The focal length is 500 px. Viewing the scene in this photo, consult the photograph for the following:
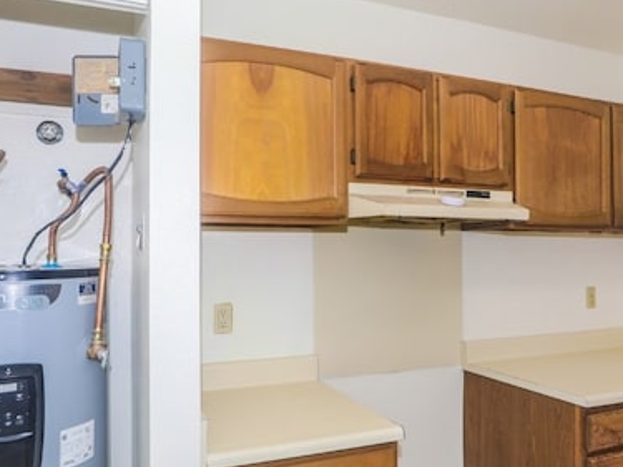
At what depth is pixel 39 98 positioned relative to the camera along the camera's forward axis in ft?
4.82

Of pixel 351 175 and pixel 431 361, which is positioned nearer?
pixel 351 175

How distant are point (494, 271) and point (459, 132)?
2.65 ft

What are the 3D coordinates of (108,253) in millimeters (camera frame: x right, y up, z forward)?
(-596, -59, 1426)

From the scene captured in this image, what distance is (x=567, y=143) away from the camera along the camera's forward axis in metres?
2.17

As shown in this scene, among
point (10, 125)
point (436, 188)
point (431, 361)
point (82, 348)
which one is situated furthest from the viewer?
point (431, 361)

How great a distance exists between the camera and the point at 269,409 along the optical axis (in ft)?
5.35

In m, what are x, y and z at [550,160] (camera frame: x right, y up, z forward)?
(0.98, 0.30, 2.12)

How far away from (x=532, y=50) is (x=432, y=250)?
120 cm

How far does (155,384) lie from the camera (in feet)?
3.83

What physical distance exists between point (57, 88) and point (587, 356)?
2531mm

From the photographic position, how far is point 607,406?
1862 mm

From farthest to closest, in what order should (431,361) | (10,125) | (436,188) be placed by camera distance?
(431,361), (436,188), (10,125)

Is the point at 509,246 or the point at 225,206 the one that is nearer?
the point at 225,206

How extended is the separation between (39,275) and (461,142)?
1.49m

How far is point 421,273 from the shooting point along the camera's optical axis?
2.22 m

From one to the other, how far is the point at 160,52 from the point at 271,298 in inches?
41.6

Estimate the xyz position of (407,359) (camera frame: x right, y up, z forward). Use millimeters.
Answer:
(411, -547, 2176)

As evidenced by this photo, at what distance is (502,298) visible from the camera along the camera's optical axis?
241 centimetres

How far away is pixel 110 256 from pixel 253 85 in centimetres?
69

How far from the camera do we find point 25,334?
122 centimetres

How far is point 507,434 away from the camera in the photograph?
2102 mm

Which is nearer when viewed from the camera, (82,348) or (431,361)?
(82,348)
